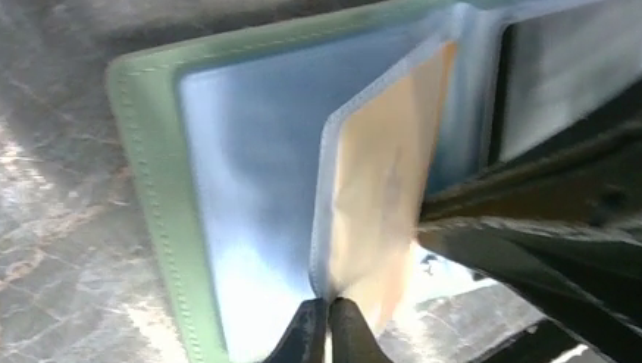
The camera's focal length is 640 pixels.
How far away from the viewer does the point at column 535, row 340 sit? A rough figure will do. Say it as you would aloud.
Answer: twenty-six centimetres
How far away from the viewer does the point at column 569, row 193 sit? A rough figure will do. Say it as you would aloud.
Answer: thirteen centimetres
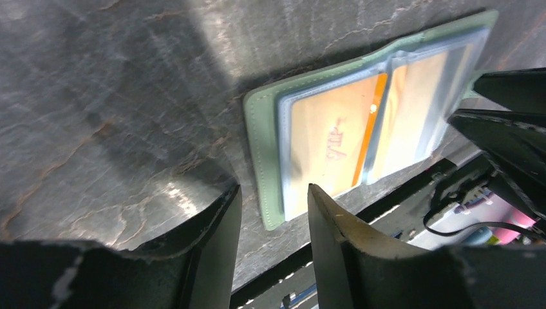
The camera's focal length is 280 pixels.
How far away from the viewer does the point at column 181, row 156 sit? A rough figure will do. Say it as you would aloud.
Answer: twelve centimetres
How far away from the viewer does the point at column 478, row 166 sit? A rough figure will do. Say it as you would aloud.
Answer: thirty centimetres
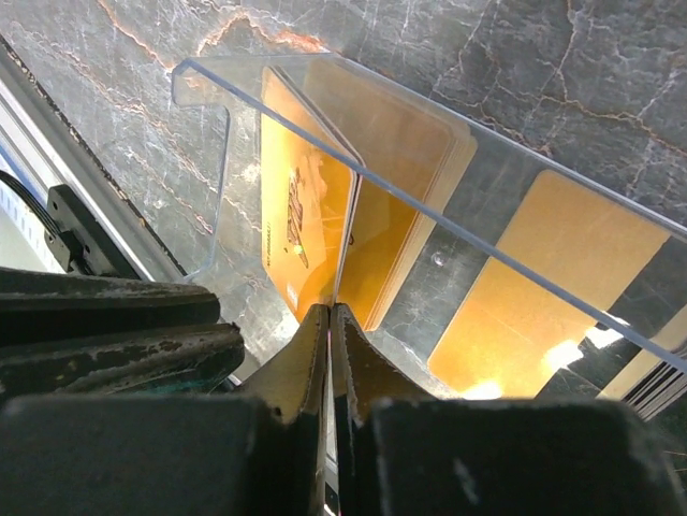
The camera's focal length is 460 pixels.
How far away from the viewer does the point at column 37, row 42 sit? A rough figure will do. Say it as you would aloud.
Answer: twenty-seven centimetres
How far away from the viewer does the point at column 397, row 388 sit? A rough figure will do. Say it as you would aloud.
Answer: eight centimetres
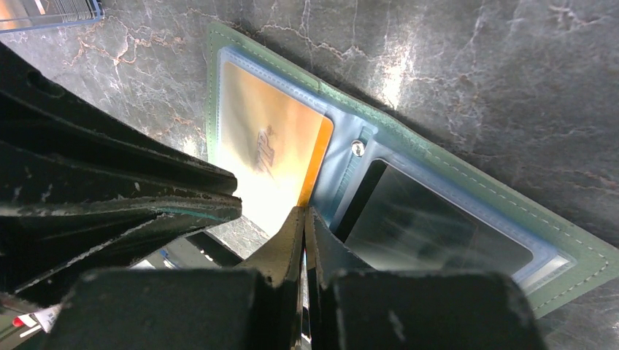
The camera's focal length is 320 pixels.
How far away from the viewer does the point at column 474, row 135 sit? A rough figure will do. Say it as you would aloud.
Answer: nine centimetres
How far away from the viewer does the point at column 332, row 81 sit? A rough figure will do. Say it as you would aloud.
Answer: eleven centimetres
